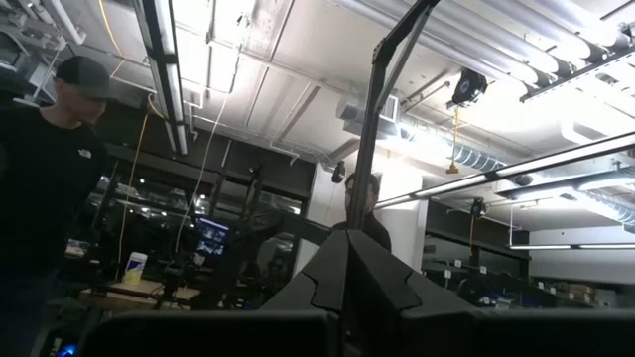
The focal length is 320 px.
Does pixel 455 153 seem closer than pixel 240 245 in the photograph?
No

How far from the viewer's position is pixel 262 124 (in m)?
4.26

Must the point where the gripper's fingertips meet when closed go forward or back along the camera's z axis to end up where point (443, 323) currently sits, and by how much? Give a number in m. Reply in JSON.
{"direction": "back", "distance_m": 0.066}

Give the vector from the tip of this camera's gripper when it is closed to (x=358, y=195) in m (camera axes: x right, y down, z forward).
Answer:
(0.095, 0.019, 0.761)

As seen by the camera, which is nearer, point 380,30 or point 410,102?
point 380,30

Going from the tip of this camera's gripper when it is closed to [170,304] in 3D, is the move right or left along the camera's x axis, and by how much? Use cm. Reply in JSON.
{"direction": "left", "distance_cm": 89.7}

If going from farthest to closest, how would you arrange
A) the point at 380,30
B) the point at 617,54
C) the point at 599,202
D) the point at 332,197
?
the point at 332,197
the point at 599,202
the point at 380,30
the point at 617,54

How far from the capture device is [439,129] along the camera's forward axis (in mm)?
3214

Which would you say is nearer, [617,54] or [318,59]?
[617,54]

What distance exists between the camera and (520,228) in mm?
5236

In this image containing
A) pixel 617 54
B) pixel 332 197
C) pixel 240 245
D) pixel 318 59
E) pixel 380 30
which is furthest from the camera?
pixel 332 197

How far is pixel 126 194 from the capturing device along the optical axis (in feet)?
13.49

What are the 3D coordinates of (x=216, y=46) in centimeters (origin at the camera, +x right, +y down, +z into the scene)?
(-96.4, -127.1, 299.4)

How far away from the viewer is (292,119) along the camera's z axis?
3965mm

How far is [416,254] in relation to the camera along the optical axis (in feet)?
14.93

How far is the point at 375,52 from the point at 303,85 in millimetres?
2390

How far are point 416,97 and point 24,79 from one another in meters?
4.26

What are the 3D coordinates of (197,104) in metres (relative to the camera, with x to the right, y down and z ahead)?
(-1.536, -0.973, 4.039)

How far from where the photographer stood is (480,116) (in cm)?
304.5

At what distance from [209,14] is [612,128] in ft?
11.20

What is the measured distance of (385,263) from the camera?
0.08 metres

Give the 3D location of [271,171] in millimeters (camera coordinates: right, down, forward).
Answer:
(-736, -161, 4904)

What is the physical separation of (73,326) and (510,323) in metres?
3.00

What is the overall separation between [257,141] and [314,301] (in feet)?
15.45

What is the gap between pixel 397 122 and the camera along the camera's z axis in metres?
3.02

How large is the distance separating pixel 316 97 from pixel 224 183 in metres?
2.01

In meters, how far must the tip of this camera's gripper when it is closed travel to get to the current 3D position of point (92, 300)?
2.12
